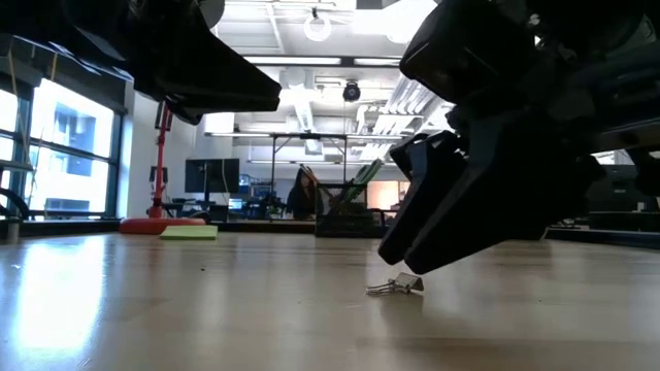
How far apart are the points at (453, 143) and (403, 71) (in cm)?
5.7
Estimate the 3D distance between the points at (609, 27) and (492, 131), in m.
0.12
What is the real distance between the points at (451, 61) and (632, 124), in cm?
8.6
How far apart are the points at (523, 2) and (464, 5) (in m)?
0.03
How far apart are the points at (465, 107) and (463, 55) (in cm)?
4.7
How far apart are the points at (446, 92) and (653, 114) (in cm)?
10.5
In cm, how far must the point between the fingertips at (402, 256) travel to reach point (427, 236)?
2.3
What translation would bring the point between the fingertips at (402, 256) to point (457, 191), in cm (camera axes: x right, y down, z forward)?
2.4, -3.5, -1.3
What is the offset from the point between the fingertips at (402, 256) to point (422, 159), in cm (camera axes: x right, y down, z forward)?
2.0, -5.4, 3.6
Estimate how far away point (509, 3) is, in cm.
15.4
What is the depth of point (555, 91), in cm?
13.0
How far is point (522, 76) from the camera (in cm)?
17.7
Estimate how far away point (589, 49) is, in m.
0.19
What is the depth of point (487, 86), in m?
0.19
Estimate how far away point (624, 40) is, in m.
0.20
